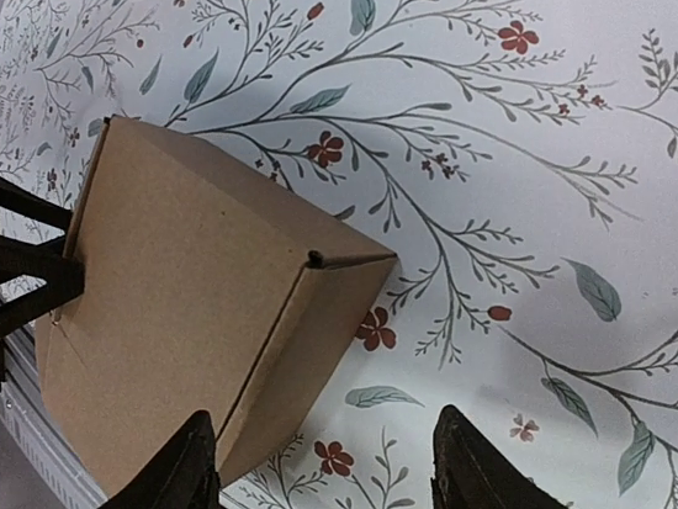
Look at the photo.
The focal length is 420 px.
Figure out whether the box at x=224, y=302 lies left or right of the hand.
left

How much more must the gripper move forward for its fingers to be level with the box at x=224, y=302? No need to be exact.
3 centimetres

